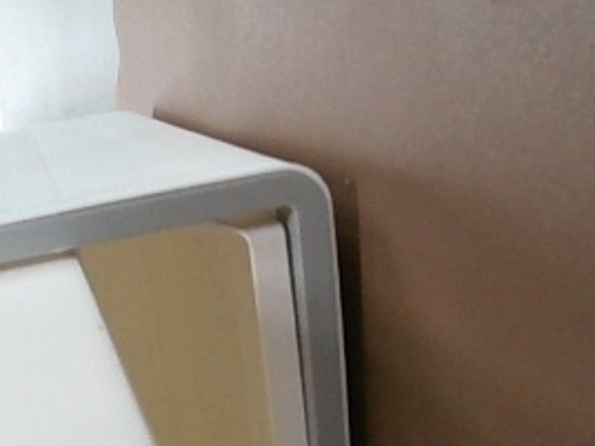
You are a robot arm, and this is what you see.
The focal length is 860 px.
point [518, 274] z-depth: 0.20 m
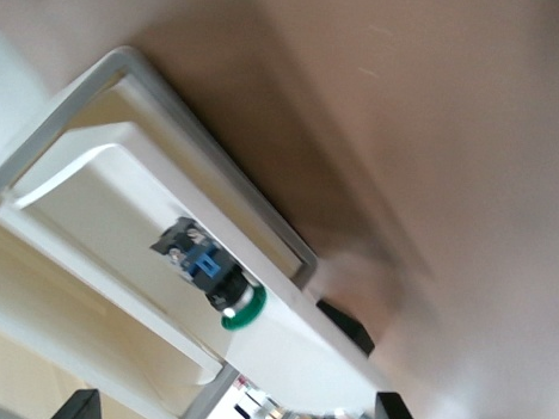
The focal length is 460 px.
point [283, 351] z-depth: 0.38 m
